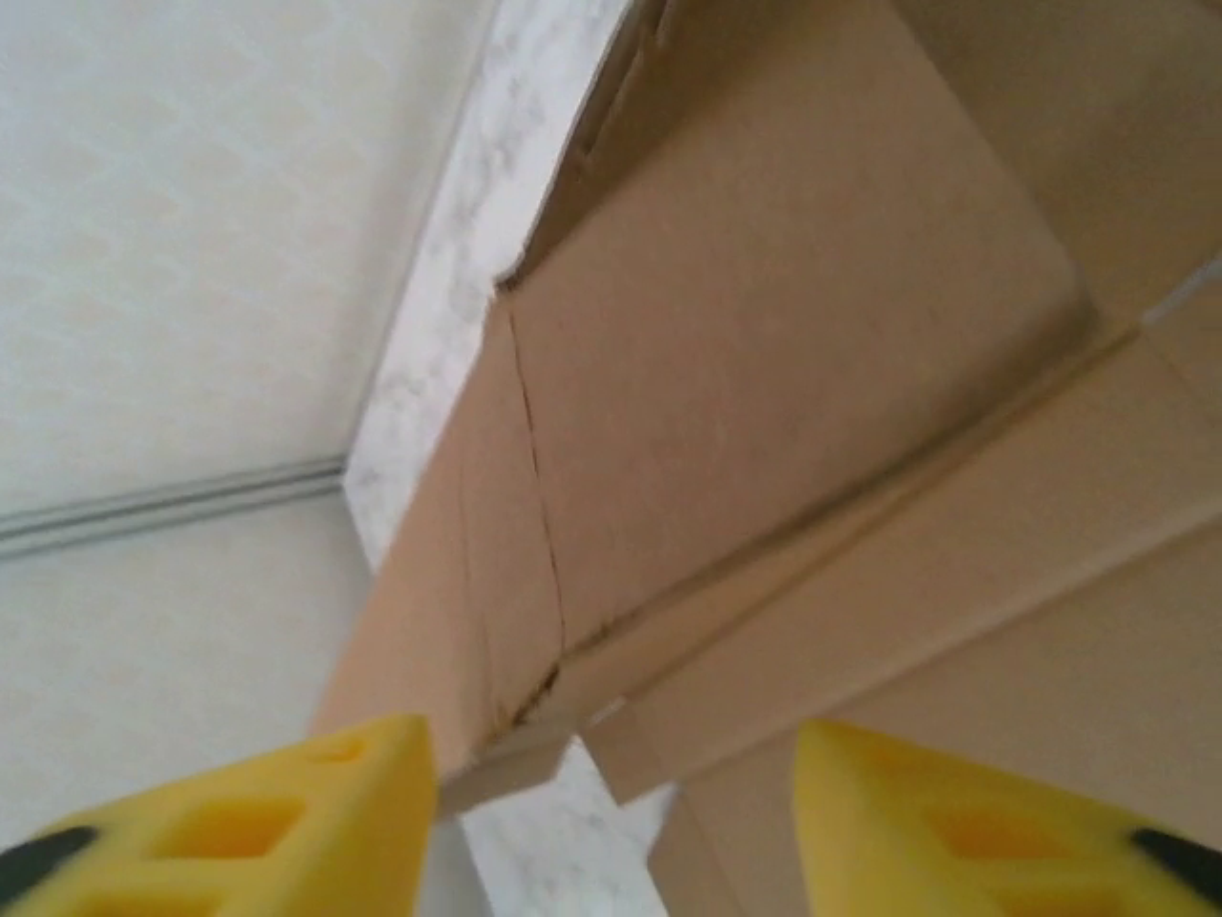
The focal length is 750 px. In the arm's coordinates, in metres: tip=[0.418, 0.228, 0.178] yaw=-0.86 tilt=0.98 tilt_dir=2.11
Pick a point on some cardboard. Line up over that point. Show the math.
Cardboard: at (1104, 472)
Where the gripper would land: (1172, 507)
Error right in the image ≈ -0.015 m
Error up in the image ≈ 0.005 m
Image right, in the arm's axes = (cos(yaw), sin(yaw)) = (cos(-0.86), sin(-0.86)) = (0.652, -0.758)
Image up, in the arm's axes = (-sin(yaw), cos(yaw)) = (0.758, 0.652)
Move = error right × image right + error up × image up = -0.015 × (0.652, -0.758) + 0.005 × (0.758, 0.652) = (-0.006, 0.015) m
Goal = tip + move = (0.418, 0.228) + (-0.006, 0.015) = (0.412, 0.243) m
Length of the move = √((-0.006)² + 0.015²) = 0.016 m
Lined up before the move (within 0.02 m)? 0.016 < 0.02, so yes
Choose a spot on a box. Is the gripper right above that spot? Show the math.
Box: at (1089, 696)
Where the gripper would land: (1172, 507)
Error right in the image ≈ -0.009 m
Error up in the image ≈ -0.058 m
Image right, in the arm's axes = (cos(yaw), sin(yaw)) = (cos(-0.86), sin(-0.86)) = (0.652, -0.758)
Image up, in the arm's axes = (-sin(yaw), cos(yaw)) = (0.758, 0.652)
Move = error right × image right + error up × image up = -0.009 × (0.652, -0.758) + (-0.058) × (0.758, 0.652) = (-0.050, -0.031) m
Goal = tip + move = (0.418, 0.228) + (-0.050, -0.031) = (0.368, 0.197) m
Length of the move = √((-0.050)² + (-0.031)²) = 0.059 m
Lined up (within 0.02 m)? 0.059 ≥ 0.02, so no
